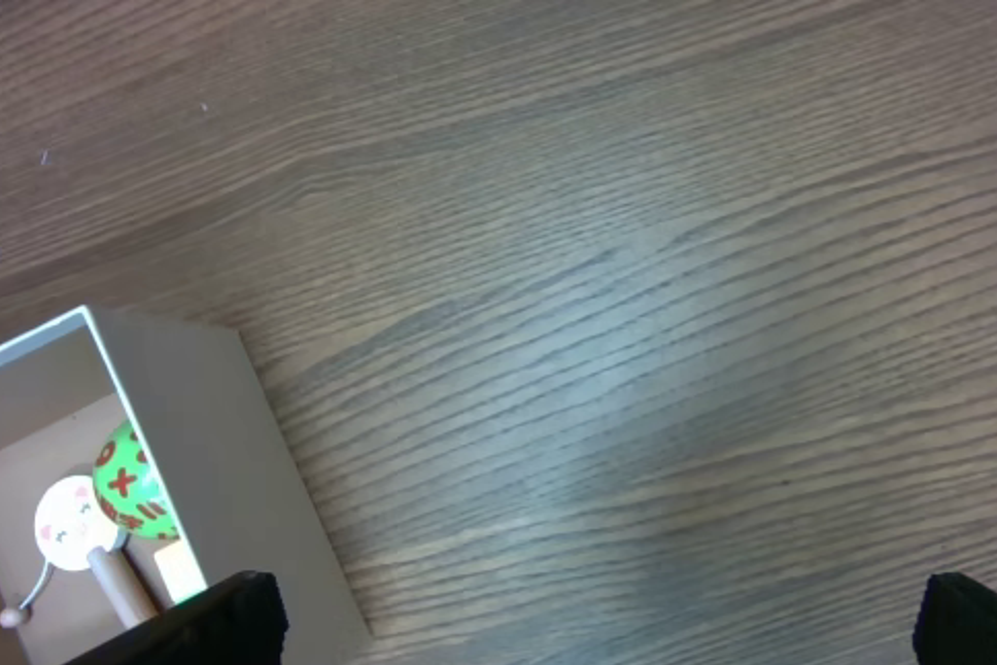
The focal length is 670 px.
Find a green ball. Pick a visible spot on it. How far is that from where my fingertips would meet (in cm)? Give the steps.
Where the fingertips would meet: pixel (588, 613), depth ~ 9.5 cm
Green ball: pixel (130, 495), depth ~ 29.8 cm
Forward = object depth - fingertip depth = 29.8 - 9.5 = 20.3 cm
Right of the fingertips ~ -20.6 cm
Down from the fingertips ~ 2.3 cm
Distance = sqrt(forward**2 + right**2 + down**2) = sqrt(20.3**2 + (-20.6)**2 + 2.3**2) = 29.0 cm
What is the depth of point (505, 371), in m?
0.356
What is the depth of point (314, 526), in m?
0.351
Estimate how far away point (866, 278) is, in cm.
34.4
